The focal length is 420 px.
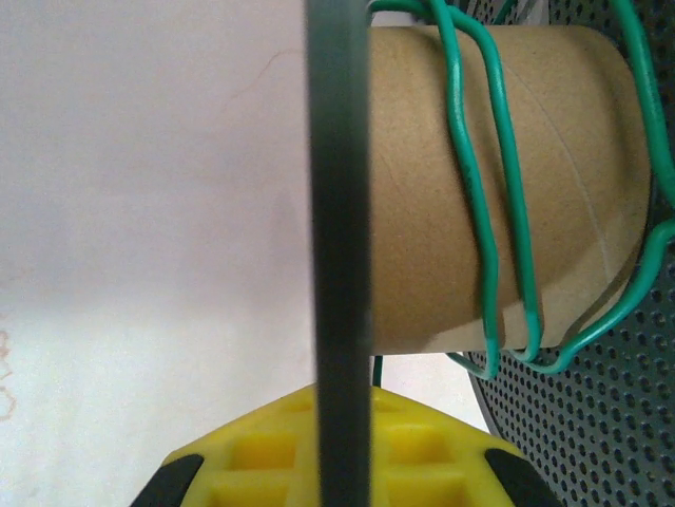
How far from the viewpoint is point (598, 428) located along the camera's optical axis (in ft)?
0.313

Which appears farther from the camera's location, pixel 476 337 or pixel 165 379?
pixel 165 379

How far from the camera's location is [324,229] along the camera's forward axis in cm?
3.5

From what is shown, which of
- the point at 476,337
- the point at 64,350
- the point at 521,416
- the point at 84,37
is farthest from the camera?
the point at 84,37

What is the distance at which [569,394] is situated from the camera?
0.107 metres

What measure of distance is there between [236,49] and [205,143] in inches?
3.22

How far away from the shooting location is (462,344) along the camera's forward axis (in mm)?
91

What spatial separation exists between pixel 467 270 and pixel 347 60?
2.22 inches

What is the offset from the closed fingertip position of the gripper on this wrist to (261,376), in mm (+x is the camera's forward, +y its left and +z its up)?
(215, 59, -57)

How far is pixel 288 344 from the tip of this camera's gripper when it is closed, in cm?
22.7

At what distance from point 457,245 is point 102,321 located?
292mm

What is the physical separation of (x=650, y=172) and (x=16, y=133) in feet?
1.215

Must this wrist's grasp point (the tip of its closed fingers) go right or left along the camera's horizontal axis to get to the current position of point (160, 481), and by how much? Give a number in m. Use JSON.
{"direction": "left", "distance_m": 0.027}

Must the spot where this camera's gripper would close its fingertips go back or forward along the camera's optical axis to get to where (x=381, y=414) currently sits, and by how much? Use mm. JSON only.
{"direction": "back", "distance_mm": 18}

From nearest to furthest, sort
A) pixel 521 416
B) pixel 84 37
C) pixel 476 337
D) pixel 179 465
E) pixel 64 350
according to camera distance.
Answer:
pixel 179 465 < pixel 476 337 < pixel 521 416 < pixel 64 350 < pixel 84 37

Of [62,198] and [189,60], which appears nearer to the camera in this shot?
[62,198]

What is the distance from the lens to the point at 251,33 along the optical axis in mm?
332

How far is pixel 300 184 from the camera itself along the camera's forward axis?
1.072 ft

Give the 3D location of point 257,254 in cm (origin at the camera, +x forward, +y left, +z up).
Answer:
(31.6, 6.1, -0.1)

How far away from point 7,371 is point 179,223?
152 millimetres

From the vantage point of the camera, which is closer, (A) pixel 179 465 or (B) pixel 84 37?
(A) pixel 179 465

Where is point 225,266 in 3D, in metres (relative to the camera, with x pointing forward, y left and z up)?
(0.312, 0.085, -0.010)

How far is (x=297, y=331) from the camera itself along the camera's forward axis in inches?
12.45

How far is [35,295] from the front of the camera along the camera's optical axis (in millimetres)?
288

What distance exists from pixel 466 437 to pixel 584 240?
1.75 inches

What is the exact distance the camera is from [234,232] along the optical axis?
31.5cm

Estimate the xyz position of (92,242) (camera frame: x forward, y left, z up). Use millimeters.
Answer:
(298, 178, 8)
